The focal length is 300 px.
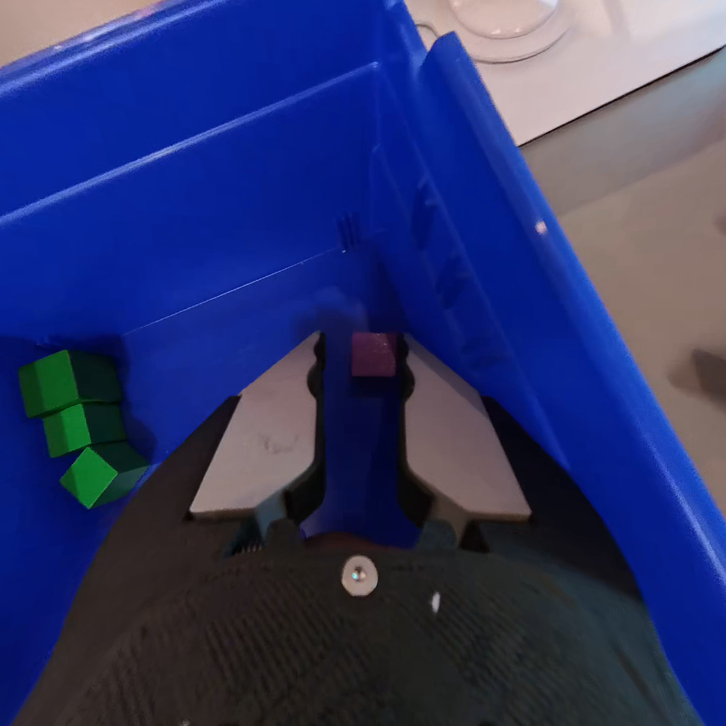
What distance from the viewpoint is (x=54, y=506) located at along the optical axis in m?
0.137

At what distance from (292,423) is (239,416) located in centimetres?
1.6

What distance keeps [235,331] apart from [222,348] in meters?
0.011

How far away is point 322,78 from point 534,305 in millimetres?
90

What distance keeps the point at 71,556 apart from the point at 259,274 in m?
0.154

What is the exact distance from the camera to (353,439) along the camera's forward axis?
153 millimetres

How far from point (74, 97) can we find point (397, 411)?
14.8cm

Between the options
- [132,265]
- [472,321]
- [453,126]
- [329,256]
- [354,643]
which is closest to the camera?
[354,643]

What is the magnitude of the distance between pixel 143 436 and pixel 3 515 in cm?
5.3

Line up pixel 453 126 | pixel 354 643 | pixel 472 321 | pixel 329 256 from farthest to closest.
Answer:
pixel 329 256 → pixel 472 321 → pixel 453 126 → pixel 354 643

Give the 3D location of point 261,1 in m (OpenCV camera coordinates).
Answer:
(-0.024, -0.085, 0.071)

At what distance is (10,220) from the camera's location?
0.094 m

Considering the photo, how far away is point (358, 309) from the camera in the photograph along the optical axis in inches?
6.37

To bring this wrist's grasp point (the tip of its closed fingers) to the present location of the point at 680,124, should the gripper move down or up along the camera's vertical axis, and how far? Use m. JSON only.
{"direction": "up", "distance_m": 0.112}

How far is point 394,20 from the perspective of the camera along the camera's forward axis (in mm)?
76

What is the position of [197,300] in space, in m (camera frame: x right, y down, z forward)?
(-0.089, -0.034, 0.164)

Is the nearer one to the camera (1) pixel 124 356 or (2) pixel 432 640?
(2) pixel 432 640

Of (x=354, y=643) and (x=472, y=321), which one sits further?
(x=472, y=321)

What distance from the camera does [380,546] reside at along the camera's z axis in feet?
0.472

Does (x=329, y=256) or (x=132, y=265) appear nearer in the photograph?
(x=132, y=265)

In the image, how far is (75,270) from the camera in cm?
11.9

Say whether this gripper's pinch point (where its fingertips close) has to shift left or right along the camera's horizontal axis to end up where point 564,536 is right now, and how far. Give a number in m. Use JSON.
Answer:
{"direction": "right", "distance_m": 0.039}

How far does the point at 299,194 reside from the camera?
0.407 feet

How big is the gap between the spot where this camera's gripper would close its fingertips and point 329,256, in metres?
0.049

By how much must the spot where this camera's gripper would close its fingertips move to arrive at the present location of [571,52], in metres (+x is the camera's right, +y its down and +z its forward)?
(0.116, -0.158, 0.017)

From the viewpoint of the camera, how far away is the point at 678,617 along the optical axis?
57 mm

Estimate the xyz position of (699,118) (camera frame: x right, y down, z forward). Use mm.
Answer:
(179, -130, 162)
